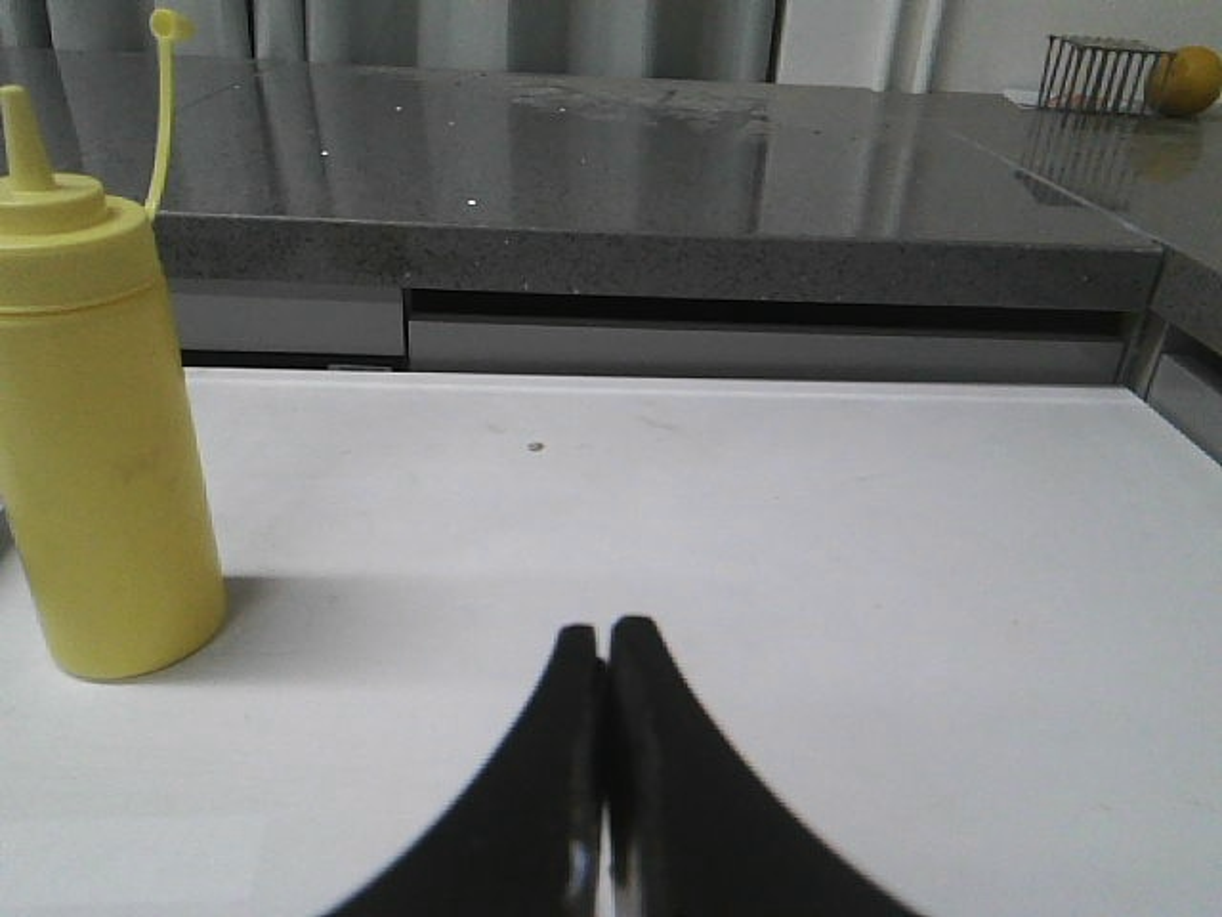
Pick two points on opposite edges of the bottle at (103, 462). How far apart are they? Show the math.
Real size ≈ 17.3 cm
Opposite edges: (74, 175), (126, 674)
Size in the image = √((126 − 74)² + (674 − 175)²) = 502 px
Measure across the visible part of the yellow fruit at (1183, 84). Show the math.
Real size ≈ 6.6 cm
Opposite edges: (1183, 48), (1183, 115)
Size in the image = 115 − 48 = 67 px
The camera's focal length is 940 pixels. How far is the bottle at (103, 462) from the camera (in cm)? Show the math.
Distance = focal length × real size / size in the image = 940 × 17.3 / 502 = 32.4 cm
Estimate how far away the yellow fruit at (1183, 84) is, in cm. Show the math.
Distance = focal length × real size / size in the image = 940 × 6.6 / 67 = 92.6 cm
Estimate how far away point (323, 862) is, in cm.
28.4
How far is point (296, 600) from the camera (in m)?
0.389
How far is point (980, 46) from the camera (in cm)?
108.6
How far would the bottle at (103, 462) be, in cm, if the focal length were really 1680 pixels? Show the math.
Distance = focal length × real size / size in the image = 1680 × 17.3 / 502 = 57.9 cm
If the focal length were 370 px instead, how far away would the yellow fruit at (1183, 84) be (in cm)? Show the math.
Distance = focal length × real size / size in the image = 370 × 6.6 / 67 = 36.4 cm
